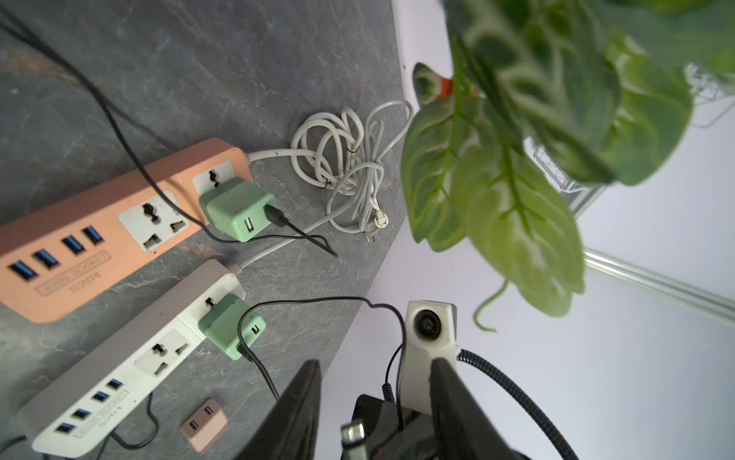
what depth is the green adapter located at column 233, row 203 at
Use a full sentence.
The camera sees the green adapter located at column 233, row 203 at a depth of 20.0 centimeters.
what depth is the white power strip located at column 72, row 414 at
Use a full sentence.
The camera sees the white power strip located at column 72, row 414 at a depth of 18.4 centimeters.
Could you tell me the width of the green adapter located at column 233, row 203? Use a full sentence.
The breadth of the green adapter located at column 233, row 203 is about 5.2 centimeters.
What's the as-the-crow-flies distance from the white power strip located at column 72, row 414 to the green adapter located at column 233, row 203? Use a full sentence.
The real-world distance between the white power strip located at column 72, row 414 and the green adapter located at column 233, row 203 is approximately 17.8 centimeters.
